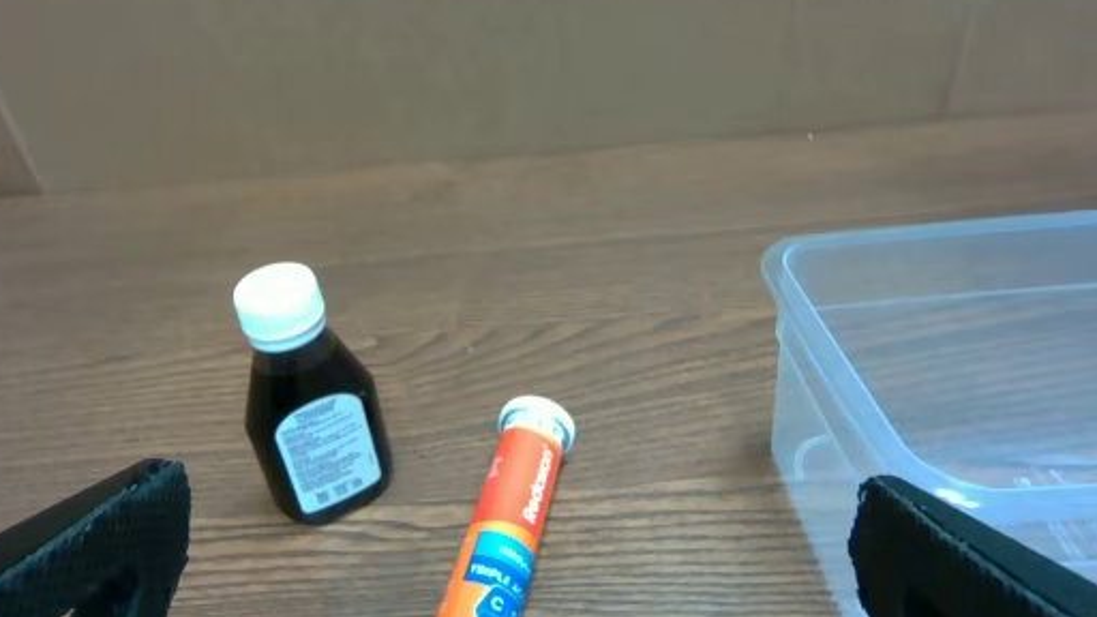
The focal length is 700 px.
the white cap at [281, 307] grip opening = 2.9 cm
the dark bottle width = 4.8 cm
line length the white cap at [281, 307] to the dark bottle at [313, 416] = 4.6 cm
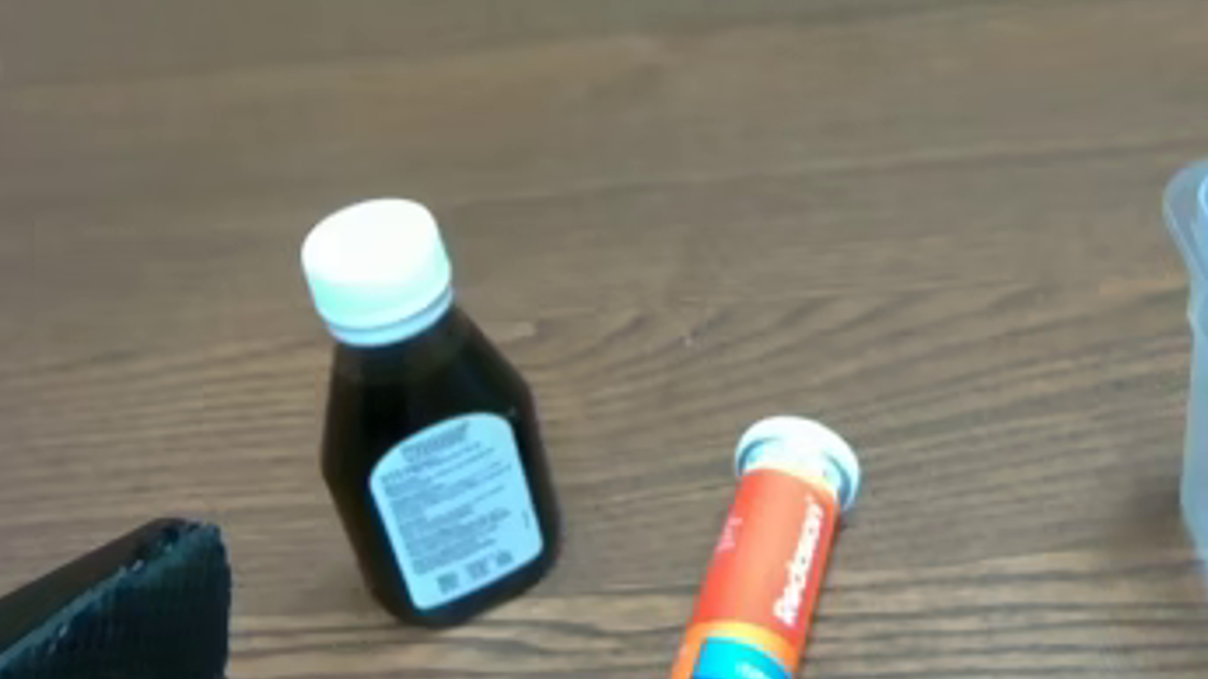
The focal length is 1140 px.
line length the dark bottle at [432, 449] to the white cap at [379, 267] = 4.7 cm
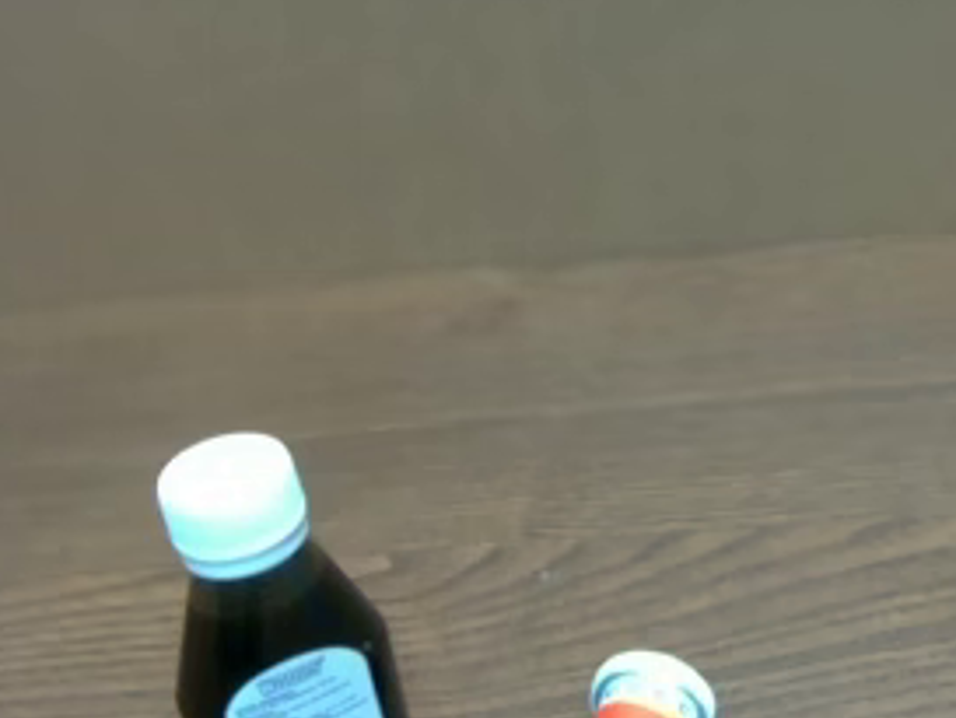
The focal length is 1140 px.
line length the white cap at [236, 502] to the dark bottle at [288, 684] = 4.7 cm
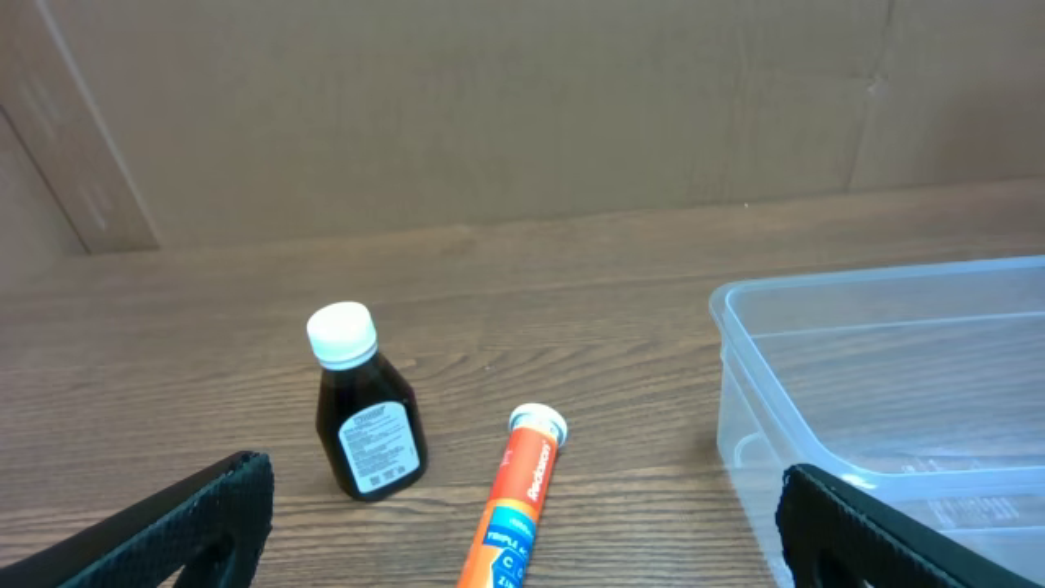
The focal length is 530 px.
line length the orange tube at [506, 533] to the white cap at [343, 335] = 11.9 cm
